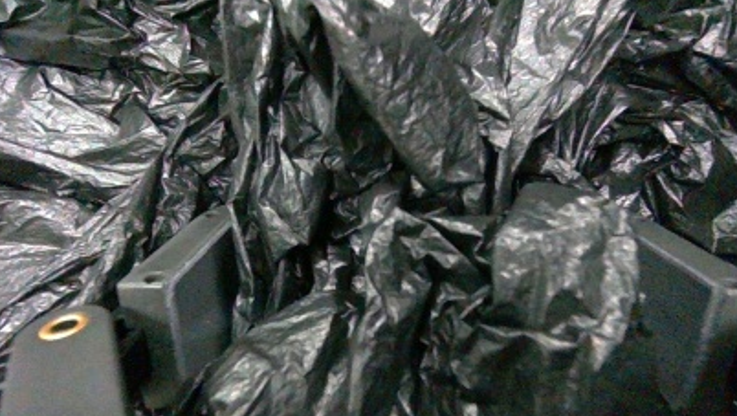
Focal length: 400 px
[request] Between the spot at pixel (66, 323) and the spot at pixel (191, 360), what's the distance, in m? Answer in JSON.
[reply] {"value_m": 0.021}
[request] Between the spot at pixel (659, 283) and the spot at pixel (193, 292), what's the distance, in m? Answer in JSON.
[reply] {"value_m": 0.089}
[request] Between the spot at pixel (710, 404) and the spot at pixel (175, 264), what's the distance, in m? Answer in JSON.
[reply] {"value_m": 0.100}
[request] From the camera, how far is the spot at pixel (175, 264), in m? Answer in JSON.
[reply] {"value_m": 0.074}
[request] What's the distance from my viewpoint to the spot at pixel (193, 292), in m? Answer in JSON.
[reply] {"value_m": 0.075}
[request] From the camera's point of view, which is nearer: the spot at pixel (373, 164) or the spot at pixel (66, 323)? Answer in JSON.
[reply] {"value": "spot at pixel (66, 323)"}
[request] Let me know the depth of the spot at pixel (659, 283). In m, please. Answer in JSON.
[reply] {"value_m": 0.075}
